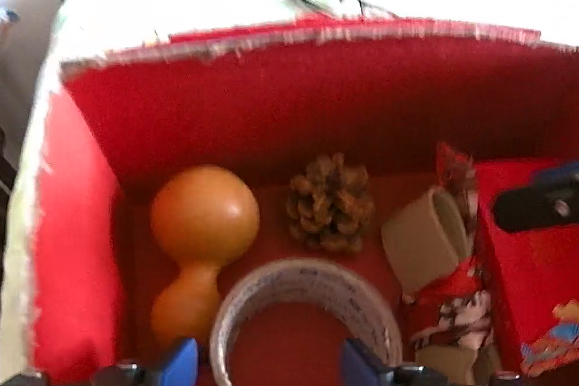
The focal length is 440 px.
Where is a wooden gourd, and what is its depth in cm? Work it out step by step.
Pixel: (206, 213)
Endpoints: (204, 166), (204, 344)
Size in the image = 344 − 166 = 178 px
Physical size ≈ 8.7 cm
Distance = focal length × physical size / size in the image = 440 × 8.7 / 178 = 21.5 cm
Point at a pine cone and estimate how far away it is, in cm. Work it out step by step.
Pixel: (330, 206)
Endpoints: (323, 249), (340, 153)
Size in the image = √((340 − 323)² + (249 − 153)²) = 97 px
Physical size ≈ 5.2 cm
Distance = focal length × physical size / size in the image = 440 × 5.2 / 97 = 23.6 cm
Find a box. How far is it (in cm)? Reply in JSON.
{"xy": [255, 102], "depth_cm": 18.5}
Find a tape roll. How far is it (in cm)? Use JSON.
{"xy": [288, 280], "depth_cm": 20.2}
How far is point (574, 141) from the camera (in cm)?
21.4
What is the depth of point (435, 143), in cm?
23.2
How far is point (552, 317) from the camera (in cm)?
19.3
